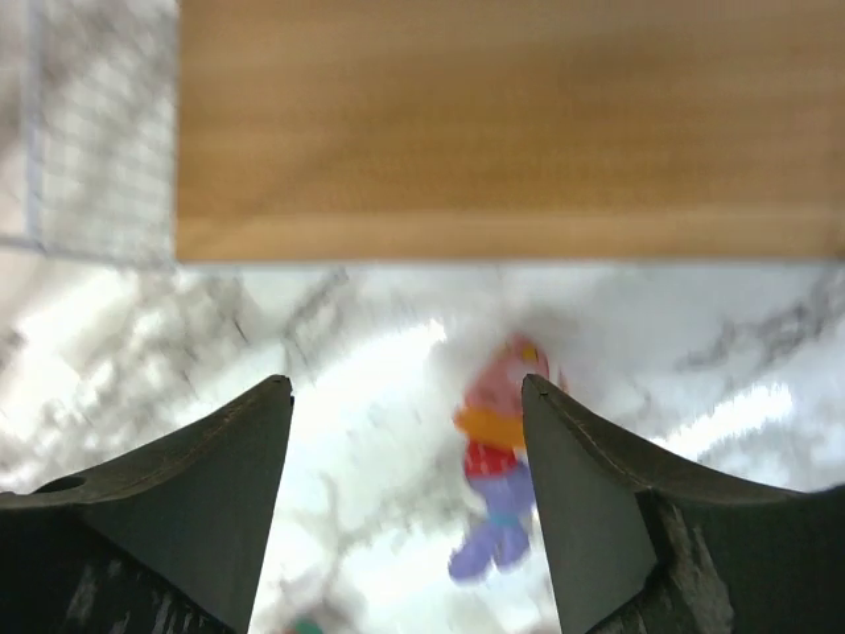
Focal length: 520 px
Aligning the TCP with the wooden board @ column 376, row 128 requires a shift to the left.
With the gripper as reference, the purple bunny figurine sits to the right.
